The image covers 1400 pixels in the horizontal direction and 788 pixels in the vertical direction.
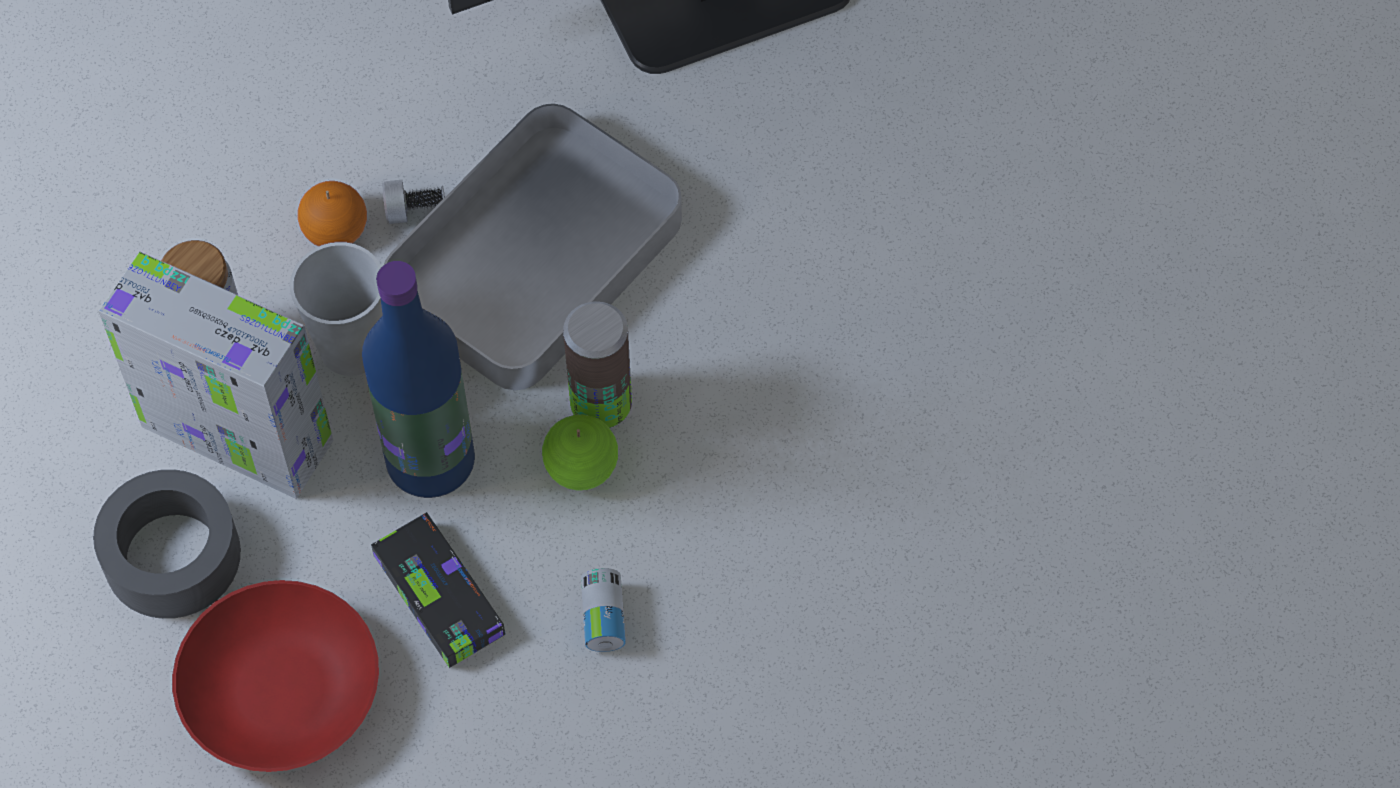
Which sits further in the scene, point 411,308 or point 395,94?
point 395,94

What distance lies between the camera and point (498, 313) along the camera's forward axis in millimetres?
2548

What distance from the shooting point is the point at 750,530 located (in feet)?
8.04

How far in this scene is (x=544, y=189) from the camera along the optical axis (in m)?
2.61

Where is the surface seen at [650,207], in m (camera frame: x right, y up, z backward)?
(-0.044, 0.165, -2.598)

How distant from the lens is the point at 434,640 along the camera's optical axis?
2.39 meters

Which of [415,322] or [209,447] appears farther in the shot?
[209,447]

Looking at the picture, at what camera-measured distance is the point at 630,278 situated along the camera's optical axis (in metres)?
2.56

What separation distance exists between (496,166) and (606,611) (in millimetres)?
455

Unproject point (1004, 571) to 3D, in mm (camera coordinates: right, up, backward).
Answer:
(253, -147, -2432)

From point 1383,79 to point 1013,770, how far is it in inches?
29.98

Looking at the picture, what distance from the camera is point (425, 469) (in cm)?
242.0

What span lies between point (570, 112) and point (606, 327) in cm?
29.5

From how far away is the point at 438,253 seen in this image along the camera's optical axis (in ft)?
8.46

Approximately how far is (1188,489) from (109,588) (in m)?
0.91

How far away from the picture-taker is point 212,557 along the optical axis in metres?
2.39

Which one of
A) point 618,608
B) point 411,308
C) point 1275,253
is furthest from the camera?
point 1275,253
